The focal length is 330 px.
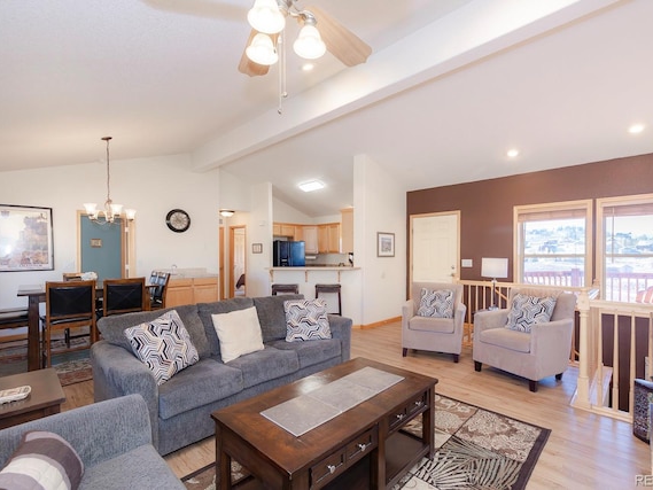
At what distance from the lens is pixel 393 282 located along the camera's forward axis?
20.3 feet

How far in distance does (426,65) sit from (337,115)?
127cm

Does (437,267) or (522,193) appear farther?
(437,267)

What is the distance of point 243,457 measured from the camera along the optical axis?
4.98 ft

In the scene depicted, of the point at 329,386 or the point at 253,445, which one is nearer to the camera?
the point at 253,445

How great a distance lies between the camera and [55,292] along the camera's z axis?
11.9 feet

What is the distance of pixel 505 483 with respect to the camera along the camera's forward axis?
1.85 m

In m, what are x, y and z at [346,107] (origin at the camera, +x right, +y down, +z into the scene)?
(0.22, -1.53, 3.65)

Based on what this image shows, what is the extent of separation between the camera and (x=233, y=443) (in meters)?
1.58

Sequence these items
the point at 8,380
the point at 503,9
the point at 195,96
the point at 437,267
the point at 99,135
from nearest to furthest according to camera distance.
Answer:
the point at 8,380, the point at 503,9, the point at 195,96, the point at 99,135, the point at 437,267

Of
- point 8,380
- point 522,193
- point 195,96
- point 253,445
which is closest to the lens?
point 253,445

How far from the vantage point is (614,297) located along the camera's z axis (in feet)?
14.5

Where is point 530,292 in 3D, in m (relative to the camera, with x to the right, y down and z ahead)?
(2.34, 0.54, 3.65)

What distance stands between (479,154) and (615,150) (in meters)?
1.69

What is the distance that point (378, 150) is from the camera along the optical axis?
5324 mm

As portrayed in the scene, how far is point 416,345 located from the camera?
402cm

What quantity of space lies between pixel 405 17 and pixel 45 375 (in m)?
3.55

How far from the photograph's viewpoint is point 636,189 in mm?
4218

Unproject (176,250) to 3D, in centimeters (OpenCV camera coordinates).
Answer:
(-289, 11, 652)

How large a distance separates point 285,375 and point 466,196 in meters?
4.63

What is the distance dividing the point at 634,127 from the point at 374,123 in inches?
122

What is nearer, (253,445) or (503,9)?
(253,445)

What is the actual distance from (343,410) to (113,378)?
4.71ft
